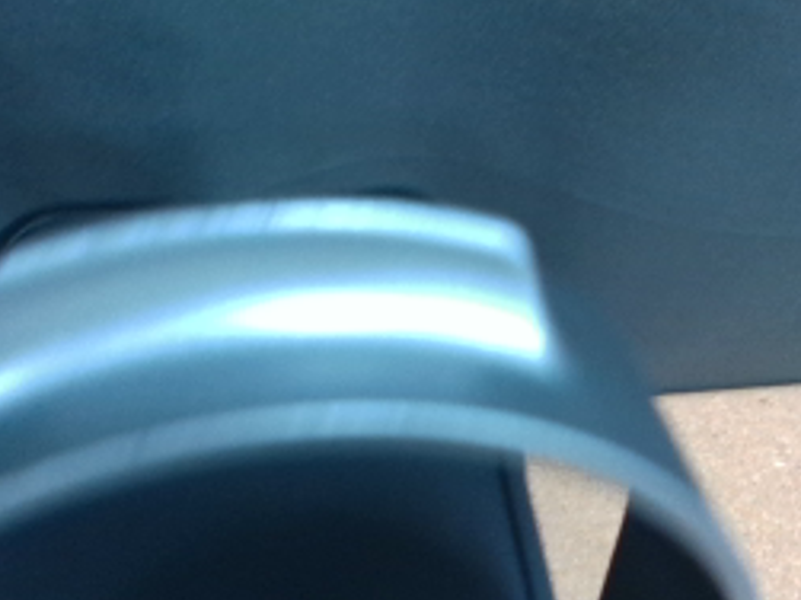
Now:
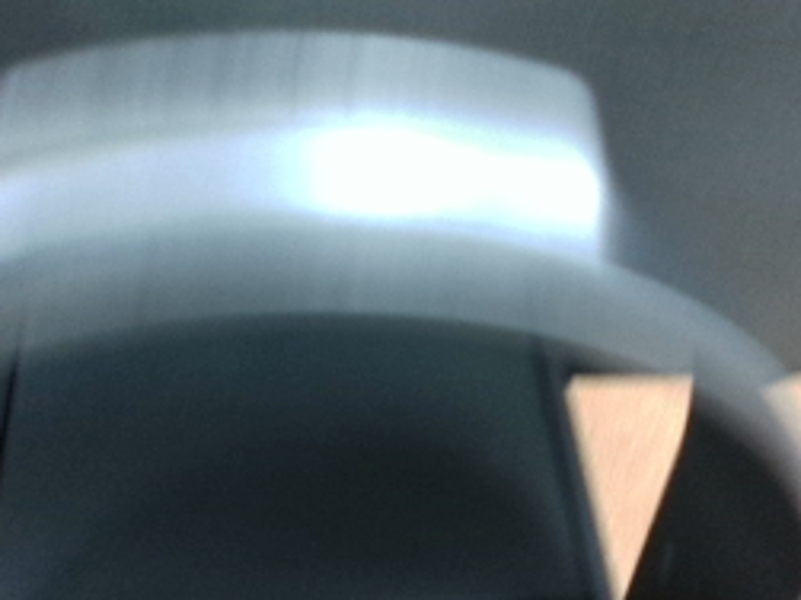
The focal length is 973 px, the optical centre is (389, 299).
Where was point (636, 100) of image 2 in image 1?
[572, 134]
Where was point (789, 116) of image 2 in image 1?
[721, 144]
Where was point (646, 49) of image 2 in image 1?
[579, 86]
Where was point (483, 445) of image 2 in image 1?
[438, 518]
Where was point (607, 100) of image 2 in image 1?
[544, 135]
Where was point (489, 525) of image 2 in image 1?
out of view
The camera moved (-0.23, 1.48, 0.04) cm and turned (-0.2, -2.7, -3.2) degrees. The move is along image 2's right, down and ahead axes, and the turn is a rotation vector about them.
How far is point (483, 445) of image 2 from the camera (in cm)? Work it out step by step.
Same point in image 1: (438, 518)
Lens distortion: small
Without the rotation = (438, 518) rotated by (0.2, 2.7, 3.2) degrees = (472, 519)
Shift in y = 519 - 445 = 74 px
Pixels from centre = 519 - 299 = 220 px
Depth = (focal length * move down - pixels from centre * move ahead) / shift = (973 * 1.48 - 220 * 0.04) / 74 = (1440.04 - 8.8) / 74 = 1431.24 / 74 = 19.3 cm
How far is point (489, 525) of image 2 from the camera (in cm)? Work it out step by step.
Same point in image 1: out of view, so can't triangulate
Depth by eye ~ 18.9 cm
